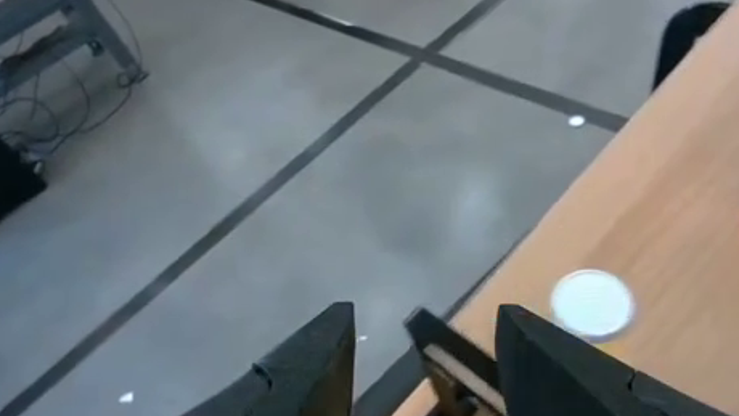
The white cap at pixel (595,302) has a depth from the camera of 19 centimetres.
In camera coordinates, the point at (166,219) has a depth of 195 centimetres.
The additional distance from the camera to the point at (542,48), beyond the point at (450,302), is 57 centimetres.
